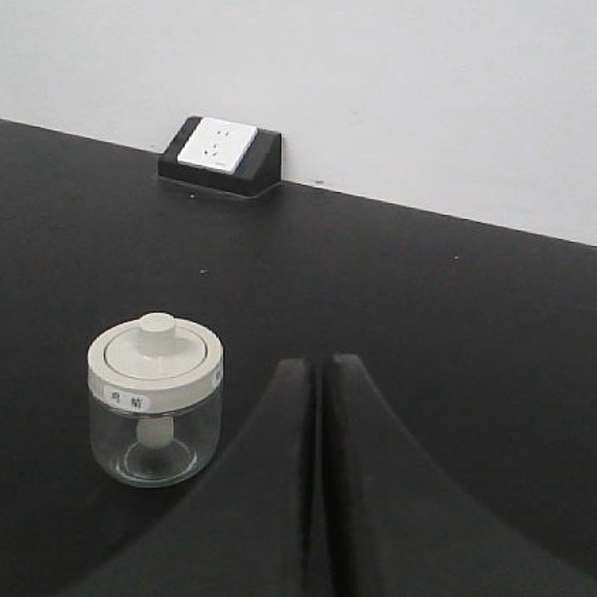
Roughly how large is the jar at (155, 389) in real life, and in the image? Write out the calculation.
Actual span ≈ 10.6 cm
Edge pixels: (155, 313), (155, 486)
Apparent span = 486 − 313 = 173 px
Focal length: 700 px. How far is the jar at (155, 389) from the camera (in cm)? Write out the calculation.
Depth = focal length × actual span / apparent span = 700 × 10.6 / 173 = 42.9 cm
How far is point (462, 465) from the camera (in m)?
0.48
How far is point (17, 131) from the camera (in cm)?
111.7
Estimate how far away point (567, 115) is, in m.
0.82
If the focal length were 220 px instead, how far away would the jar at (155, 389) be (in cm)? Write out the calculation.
Depth = focal length × actual span / apparent span = 220 × 10.6 / 173 = 13.5 cm
